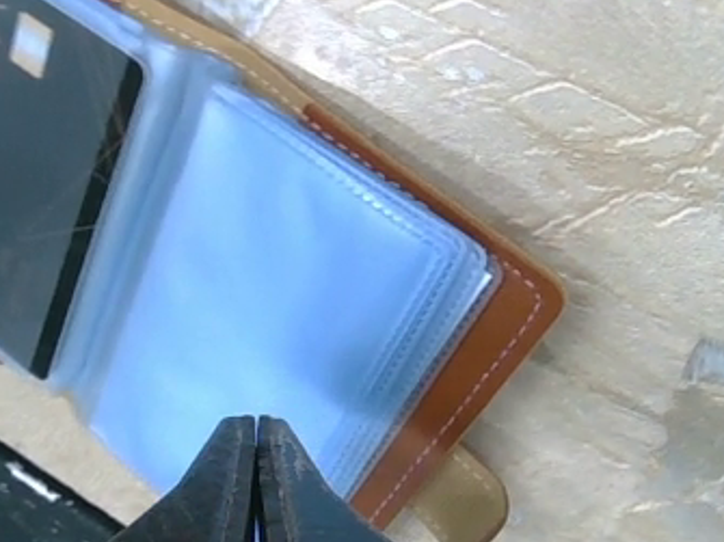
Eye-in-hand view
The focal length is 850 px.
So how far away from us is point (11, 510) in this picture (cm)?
Depth: 23.6 centimetres.
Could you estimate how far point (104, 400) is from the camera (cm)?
That's 19.4 centimetres.
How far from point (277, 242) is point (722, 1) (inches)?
Around 3.2 inches, point to point.
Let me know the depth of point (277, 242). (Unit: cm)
Close to 16.3 centimetres.
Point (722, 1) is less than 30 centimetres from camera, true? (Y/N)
Y.
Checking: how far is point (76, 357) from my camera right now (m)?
I'd estimate 0.191 metres.
